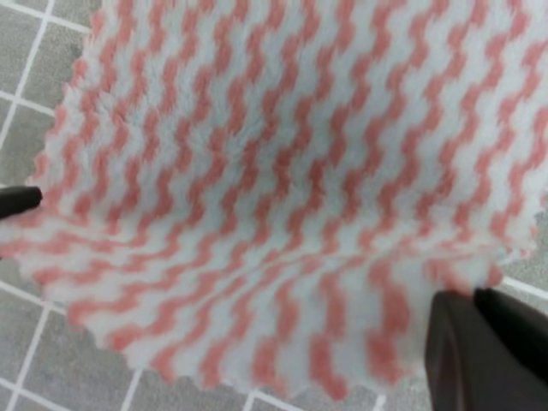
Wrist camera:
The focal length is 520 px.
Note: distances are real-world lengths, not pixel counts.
### need distance the spot at column 488, row 125 to the spot at column 204, row 51
3.8 in.

### need distance the spot at column 255, row 81 to the spot at column 50, row 23
4.2 in.

### need distance the spot at column 267, row 226 to the spot at column 276, row 158
1.0 in.

### Distance of the spot at column 437, row 187 from the lens?
6.6 in.

### Find the distance between the spot at column 255, row 81 and the camera.
7.0 in.

### Which is nearer in depth, the spot at column 488, row 125 or the spot at column 50, row 23?
The spot at column 488, row 125.

